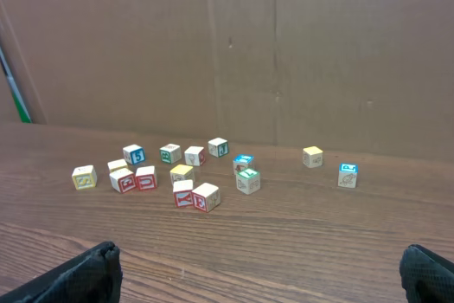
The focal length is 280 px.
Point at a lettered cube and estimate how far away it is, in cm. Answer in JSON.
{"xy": [84, 176], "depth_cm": 48.9}
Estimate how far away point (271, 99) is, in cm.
61.0
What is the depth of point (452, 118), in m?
0.522
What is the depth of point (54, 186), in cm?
50.4
